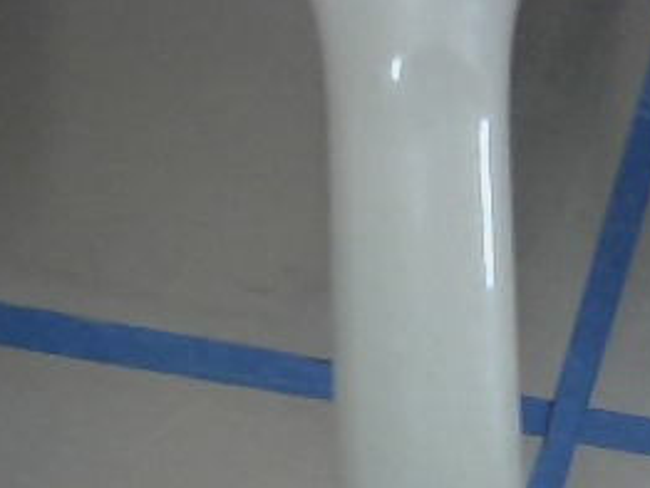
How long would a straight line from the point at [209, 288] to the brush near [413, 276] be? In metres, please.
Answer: about 0.144 metres
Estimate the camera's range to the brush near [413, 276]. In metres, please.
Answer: about 0.126 metres
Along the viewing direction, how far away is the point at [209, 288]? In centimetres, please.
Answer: about 26.5 centimetres
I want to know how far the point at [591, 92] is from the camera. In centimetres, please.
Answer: about 27.3 centimetres
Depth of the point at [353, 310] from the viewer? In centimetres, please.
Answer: about 12.8 centimetres
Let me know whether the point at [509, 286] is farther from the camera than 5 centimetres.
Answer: yes
